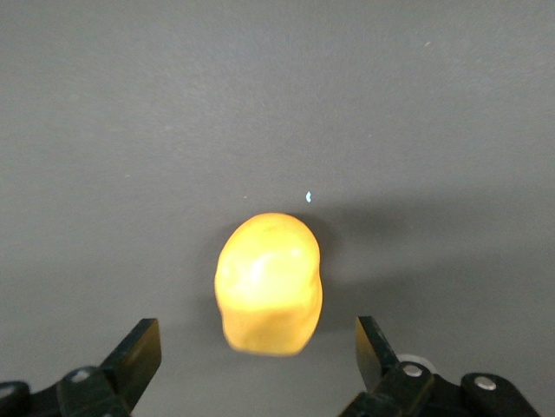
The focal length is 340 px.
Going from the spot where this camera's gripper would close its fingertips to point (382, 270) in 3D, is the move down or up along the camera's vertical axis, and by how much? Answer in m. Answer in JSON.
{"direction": "up", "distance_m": 0.022}

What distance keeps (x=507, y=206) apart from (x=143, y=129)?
251 mm

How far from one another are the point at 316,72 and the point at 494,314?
0.685 ft

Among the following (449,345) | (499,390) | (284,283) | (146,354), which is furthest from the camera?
(449,345)

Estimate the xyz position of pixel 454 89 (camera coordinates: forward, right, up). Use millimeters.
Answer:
(217, 114, 79)

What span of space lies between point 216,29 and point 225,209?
116 mm

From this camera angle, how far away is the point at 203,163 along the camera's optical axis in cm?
22.5

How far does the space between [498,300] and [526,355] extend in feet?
0.16

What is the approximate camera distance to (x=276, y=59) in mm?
216

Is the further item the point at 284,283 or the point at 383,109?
the point at 383,109

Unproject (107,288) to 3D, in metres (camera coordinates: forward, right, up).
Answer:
(0.237, -0.123, -0.054)

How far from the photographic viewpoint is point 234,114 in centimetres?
22.0

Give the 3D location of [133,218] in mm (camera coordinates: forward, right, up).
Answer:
(230, -100, -4)

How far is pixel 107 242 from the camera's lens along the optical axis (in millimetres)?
232

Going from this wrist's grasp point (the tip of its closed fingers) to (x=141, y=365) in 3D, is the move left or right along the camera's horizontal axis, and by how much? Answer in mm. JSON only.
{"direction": "left", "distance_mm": 44}

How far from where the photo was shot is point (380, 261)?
0.23 meters

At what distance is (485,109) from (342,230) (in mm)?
122

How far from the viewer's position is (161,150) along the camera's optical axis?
0.22 meters

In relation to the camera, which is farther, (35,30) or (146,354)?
(35,30)

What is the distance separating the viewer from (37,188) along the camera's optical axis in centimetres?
22.8

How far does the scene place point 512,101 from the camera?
217 millimetres

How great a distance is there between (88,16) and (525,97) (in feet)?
0.94

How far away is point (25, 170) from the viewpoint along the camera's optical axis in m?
0.23

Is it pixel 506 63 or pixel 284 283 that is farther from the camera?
pixel 506 63

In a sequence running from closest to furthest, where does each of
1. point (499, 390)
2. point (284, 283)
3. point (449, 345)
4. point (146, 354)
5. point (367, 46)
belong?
point (499, 390)
point (146, 354)
point (284, 283)
point (367, 46)
point (449, 345)

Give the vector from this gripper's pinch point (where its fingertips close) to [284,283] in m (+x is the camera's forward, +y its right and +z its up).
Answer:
(0.020, 0.012, 0.023)

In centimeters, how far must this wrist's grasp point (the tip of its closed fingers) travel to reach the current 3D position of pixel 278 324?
2.6
